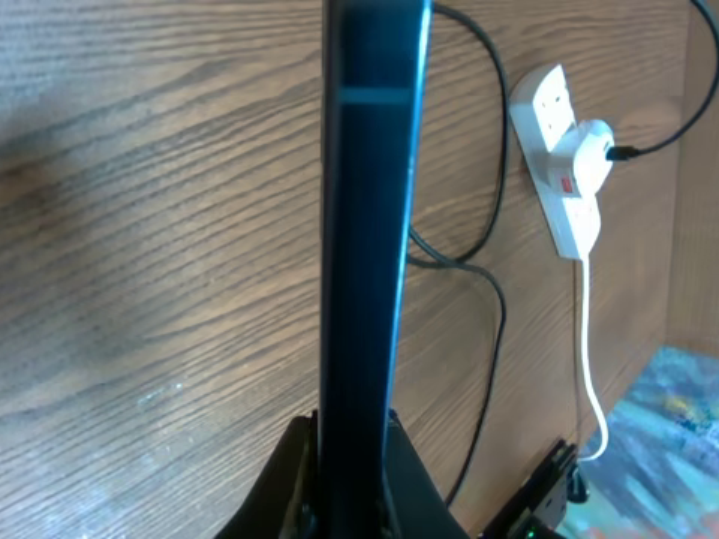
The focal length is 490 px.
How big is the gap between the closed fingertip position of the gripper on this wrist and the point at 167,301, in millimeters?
170

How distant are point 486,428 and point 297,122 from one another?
14.27 inches

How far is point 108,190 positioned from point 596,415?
69.6 centimetres

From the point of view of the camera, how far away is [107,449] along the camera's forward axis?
22.8 centimetres

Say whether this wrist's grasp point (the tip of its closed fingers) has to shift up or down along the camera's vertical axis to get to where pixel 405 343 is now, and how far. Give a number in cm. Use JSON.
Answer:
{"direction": "down", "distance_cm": 2.3}

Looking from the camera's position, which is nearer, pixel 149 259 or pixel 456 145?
pixel 149 259

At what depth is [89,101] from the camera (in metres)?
0.20

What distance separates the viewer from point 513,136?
43.9cm

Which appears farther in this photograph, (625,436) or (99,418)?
(625,436)

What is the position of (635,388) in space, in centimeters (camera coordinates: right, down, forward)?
(55.1, 23.9, 100.5)

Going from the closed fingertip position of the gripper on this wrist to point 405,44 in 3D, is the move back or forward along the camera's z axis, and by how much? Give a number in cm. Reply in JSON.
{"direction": "back", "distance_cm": 4.6}

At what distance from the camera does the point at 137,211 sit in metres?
0.22

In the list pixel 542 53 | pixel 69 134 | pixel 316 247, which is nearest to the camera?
pixel 69 134

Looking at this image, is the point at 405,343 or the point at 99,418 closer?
the point at 99,418

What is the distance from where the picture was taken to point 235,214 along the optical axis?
25.9 centimetres

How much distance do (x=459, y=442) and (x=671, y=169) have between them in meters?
0.59

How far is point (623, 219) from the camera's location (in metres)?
0.67

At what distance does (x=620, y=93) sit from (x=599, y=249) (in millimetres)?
186

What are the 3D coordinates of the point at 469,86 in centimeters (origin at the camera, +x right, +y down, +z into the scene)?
(8.5, -14.3, 38.4)

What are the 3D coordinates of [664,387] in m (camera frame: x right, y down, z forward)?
(0.582, 0.226, 0.964)

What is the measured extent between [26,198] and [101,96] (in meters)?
0.05

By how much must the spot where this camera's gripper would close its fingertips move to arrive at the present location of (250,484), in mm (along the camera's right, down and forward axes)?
(-60, 98, 199)

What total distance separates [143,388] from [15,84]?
0.15 meters

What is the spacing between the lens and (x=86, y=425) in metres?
0.22

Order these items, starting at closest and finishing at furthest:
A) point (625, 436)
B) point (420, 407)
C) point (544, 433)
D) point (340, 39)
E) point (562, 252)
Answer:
point (340, 39), point (420, 407), point (562, 252), point (544, 433), point (625, 436)

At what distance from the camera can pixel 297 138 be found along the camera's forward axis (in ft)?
0.92

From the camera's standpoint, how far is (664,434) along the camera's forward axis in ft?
3.29
